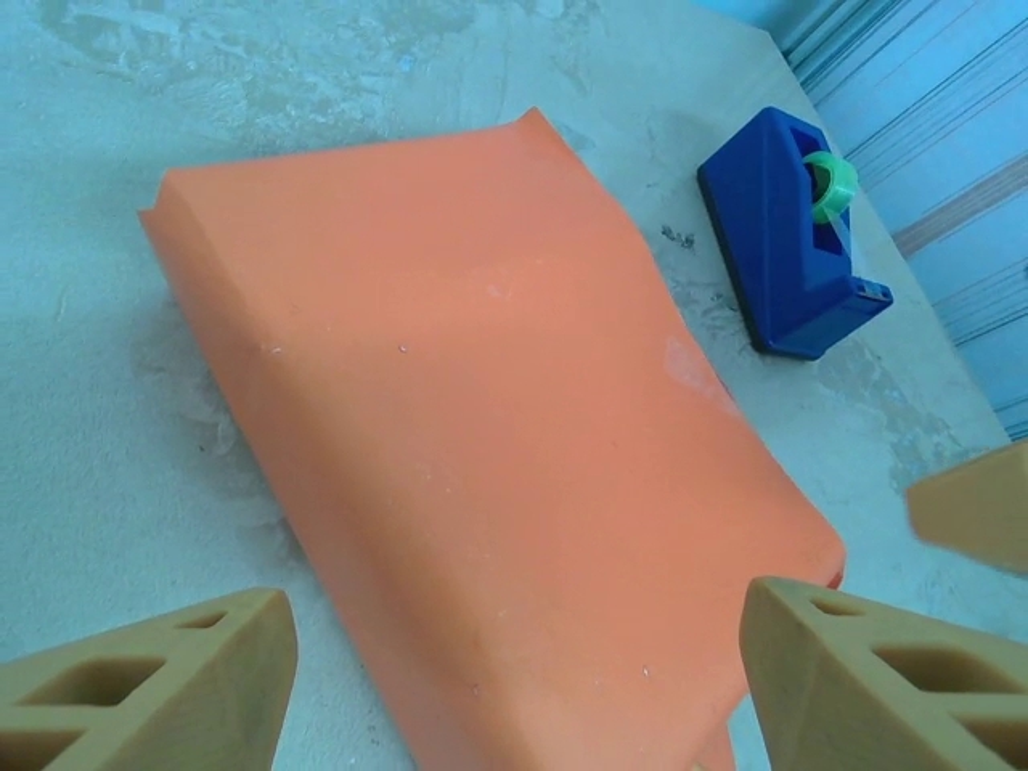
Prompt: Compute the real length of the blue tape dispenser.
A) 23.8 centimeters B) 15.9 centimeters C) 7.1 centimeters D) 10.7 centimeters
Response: B)

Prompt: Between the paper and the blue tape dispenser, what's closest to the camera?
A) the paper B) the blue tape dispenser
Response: A)

